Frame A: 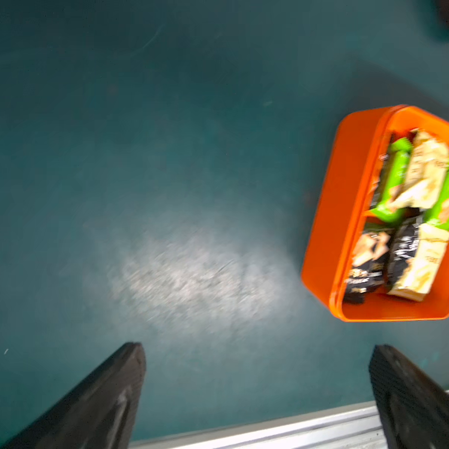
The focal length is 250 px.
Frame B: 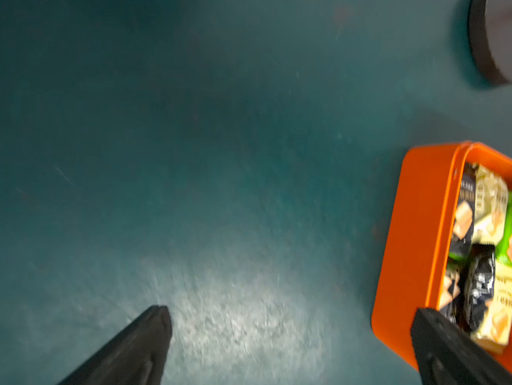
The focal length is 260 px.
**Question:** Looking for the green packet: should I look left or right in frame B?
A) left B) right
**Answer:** B

